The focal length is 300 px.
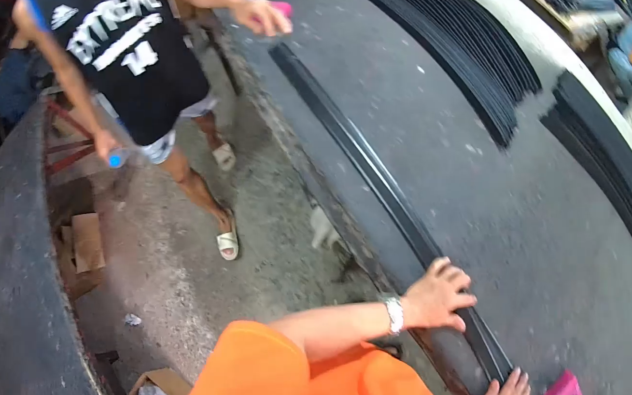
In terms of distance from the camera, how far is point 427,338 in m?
0.52

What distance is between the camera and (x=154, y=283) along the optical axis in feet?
4.37

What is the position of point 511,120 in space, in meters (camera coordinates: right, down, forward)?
(0.493, -0.204, 0.624)

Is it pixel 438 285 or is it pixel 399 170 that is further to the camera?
pixel 399 170

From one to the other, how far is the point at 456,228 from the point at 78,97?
1.02m

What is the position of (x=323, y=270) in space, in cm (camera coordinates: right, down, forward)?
(3.4, 33.8, 135.3)

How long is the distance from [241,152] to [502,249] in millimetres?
1309

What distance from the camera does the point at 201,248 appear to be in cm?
135.7

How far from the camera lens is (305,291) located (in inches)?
51.25

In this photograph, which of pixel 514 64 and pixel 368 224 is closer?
pixel 368 224

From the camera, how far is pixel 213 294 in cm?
130.0

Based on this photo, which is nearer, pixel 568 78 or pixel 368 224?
pixel 368 224

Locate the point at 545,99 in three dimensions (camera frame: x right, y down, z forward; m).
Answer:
(0.678, -0.305, 0.657)

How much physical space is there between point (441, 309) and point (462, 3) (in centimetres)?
97.4

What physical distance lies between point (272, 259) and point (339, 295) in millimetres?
350

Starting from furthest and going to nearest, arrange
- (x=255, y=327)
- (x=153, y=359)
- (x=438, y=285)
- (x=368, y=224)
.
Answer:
(x=153, y=359) → (x=368, y=224) → (x=438, y=285) → (x=255, y=327)

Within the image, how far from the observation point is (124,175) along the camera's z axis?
148.3 cm

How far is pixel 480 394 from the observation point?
17.26 inches

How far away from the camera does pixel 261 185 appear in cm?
147.3

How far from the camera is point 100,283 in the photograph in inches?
47.55

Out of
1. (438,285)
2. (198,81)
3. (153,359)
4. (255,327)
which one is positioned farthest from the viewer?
(153,359)

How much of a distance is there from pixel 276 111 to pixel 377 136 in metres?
0.24

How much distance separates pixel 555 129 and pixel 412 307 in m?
0.67
